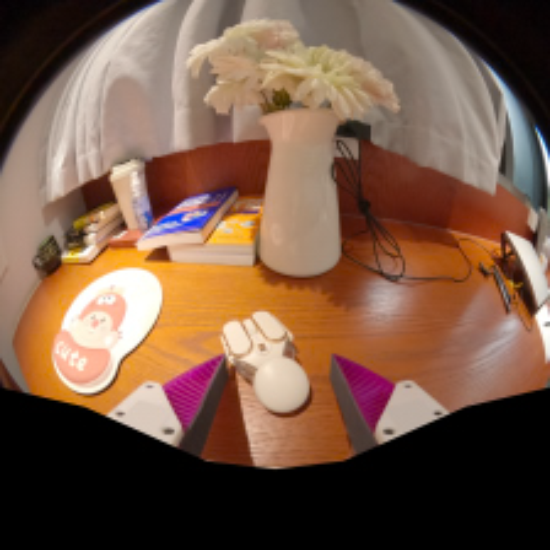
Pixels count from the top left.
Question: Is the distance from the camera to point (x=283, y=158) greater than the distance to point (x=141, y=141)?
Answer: no

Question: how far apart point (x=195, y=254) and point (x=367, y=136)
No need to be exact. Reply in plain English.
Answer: It comes to 0.34 meters.

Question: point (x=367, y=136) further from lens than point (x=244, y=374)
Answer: yes

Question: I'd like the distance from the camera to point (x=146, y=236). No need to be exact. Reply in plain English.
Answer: Its depth is about 0.33 meters.

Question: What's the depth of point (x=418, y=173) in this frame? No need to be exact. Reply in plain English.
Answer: About 0.37 meters from the camera.

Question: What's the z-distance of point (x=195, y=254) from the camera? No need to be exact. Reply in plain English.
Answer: Looks like 0.33 meters.

